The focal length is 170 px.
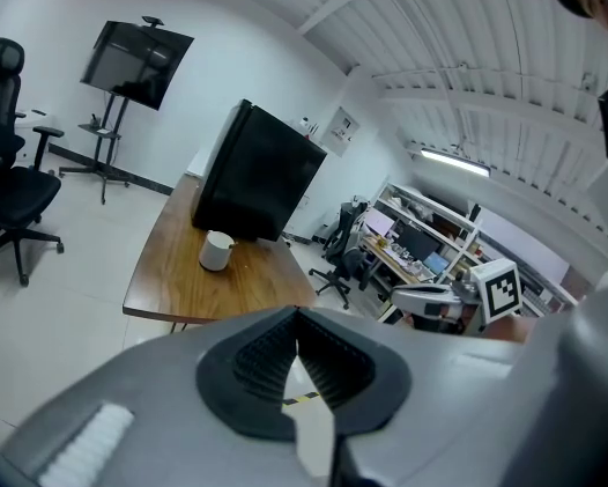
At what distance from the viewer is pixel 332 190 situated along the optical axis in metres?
2.76

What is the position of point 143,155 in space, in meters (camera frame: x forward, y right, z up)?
(1.444, -1.918, 1.008)

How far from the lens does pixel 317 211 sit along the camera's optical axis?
9.370ft

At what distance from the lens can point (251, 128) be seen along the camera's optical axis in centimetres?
47.4

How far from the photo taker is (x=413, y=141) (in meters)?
3.06

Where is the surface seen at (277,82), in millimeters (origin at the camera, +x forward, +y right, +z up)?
(1599, -296, 1958)

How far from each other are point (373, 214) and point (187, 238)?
3256mm

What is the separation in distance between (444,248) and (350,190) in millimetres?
2857

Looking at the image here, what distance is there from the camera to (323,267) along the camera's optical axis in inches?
106.90

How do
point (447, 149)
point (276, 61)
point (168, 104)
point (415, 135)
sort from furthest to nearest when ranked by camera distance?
point (415, 135) > point (447, 149) > point (276, 61) > point (168, 104)

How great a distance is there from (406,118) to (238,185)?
3.46 m

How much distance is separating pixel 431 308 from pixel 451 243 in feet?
10.32

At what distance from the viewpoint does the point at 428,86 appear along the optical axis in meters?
1.45

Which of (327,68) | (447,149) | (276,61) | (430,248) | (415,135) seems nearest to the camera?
(276,61)

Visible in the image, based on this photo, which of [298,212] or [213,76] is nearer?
[213,76]

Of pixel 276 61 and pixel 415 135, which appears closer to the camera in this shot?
pixel 276 61

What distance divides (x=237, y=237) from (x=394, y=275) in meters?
3.41

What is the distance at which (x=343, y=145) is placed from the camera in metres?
2.34

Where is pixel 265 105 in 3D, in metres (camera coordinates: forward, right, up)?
(1.718, -0.461, 1.681)

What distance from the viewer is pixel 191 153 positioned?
5.581 feet

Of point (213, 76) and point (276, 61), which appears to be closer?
point (213, 76)

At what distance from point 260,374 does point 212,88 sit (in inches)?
95.96

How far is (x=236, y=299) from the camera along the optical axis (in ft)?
1.49
